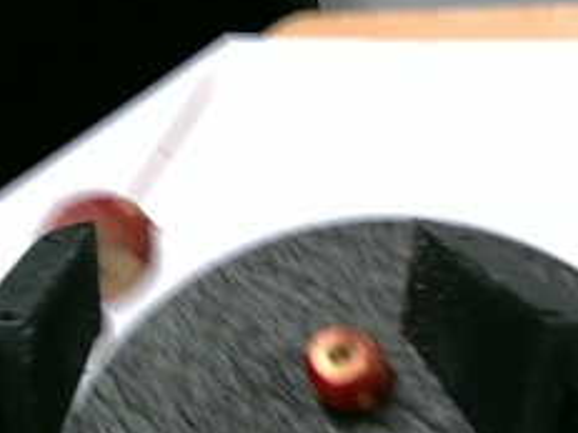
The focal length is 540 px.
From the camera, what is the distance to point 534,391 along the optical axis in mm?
75

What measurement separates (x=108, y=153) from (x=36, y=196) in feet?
0.246

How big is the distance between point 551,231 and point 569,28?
0.776 ft

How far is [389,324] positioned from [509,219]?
0.084 meters

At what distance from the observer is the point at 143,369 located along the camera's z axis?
22.9cm

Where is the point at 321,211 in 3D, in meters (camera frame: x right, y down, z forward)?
(0.017, -0.003, 0.312)

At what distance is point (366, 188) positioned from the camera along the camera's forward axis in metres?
0.316

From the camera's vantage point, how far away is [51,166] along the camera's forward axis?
0.502 m

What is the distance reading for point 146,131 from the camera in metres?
0.490

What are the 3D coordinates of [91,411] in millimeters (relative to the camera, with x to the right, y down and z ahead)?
(-82, 81, 214)

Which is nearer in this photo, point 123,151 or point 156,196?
point 156,196

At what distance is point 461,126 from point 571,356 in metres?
0.278

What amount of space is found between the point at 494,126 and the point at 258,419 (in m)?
0.214

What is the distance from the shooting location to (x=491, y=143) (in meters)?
0.313

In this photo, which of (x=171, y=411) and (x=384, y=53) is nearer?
(x=171, y=411)

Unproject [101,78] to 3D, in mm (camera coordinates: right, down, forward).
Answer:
(-490, -361, 1368)

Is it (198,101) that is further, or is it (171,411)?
(198,101)

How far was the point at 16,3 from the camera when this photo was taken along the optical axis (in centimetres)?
117.7

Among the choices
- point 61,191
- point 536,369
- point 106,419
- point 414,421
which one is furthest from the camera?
point 61,191

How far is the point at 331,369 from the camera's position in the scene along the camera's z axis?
193 mm

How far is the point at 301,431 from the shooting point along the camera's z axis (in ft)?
0.647

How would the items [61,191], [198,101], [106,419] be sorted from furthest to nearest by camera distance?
[198,101] → [61,191] → [106,419]

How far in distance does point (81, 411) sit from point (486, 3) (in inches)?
66.91
